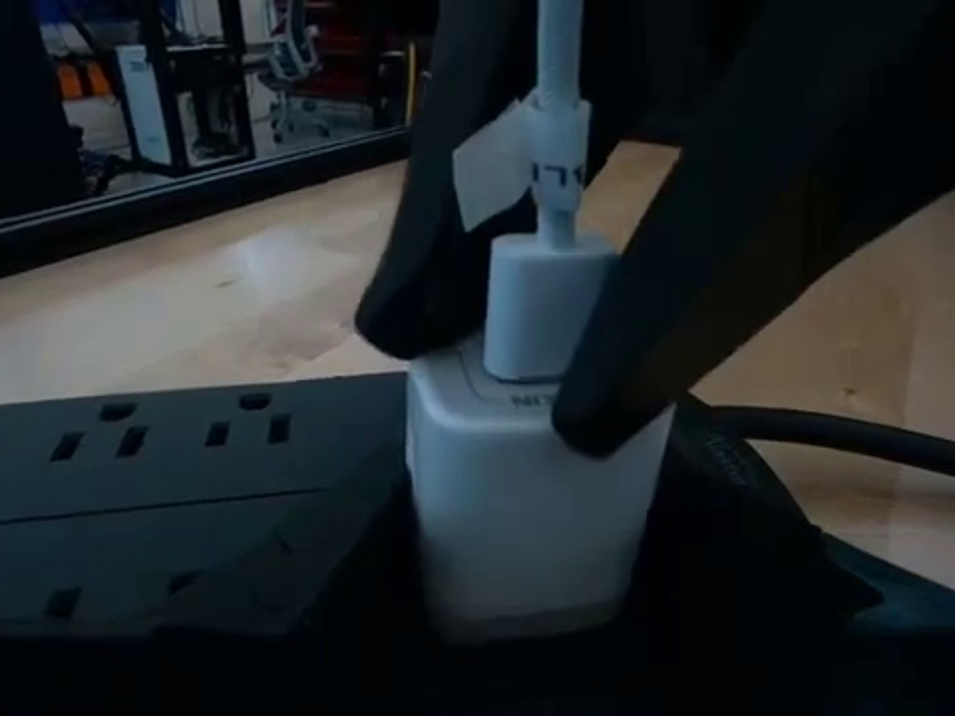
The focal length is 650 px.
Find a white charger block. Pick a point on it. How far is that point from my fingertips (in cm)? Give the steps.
Where the fingertips would meet: pixel (520, 476), depth ≈ 11.0 cm
White charger block: pixel (532, 508), depth ≈ 8.6 cm
Ahead = object depth - fingertip depth = 8.6 - 11.0 = -2.4 cm
Right of the fingertips ≈ -0.1 cm
Down from the fingertips ≈ 0.0 cm
Distance = √(ahead² + right² + down²) = √((-2.4)² + (-0.1)² + 0.0²) = 2.4 cm
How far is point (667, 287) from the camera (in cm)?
7.3
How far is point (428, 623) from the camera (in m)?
0.096
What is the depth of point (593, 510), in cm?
8.7
